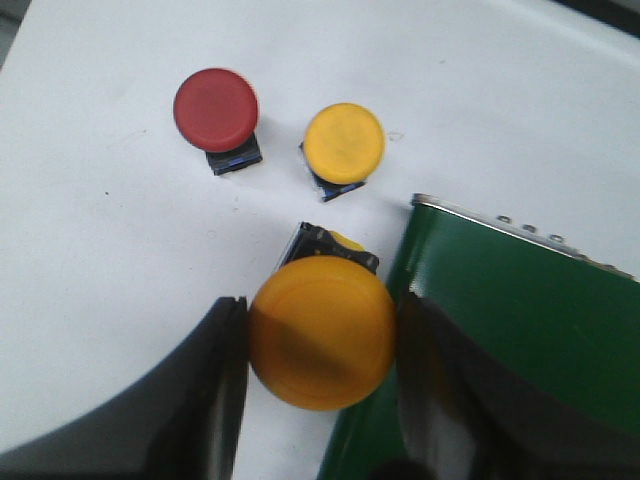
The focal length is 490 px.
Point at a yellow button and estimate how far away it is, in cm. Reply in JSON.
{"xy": [323, 314], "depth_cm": 12.1}
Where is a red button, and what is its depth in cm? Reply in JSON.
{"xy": [216, 102], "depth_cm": 21.9}
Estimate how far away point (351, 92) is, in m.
0.30
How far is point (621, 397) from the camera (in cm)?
23.2
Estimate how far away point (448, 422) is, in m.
0.09
